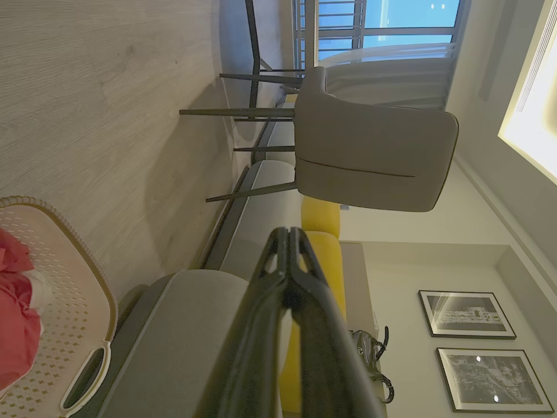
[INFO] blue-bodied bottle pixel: No blue-bodied bottle in view.
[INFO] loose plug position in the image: No loose plug visible.
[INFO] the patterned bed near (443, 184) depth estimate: Not in view.
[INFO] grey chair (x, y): (372, 157)
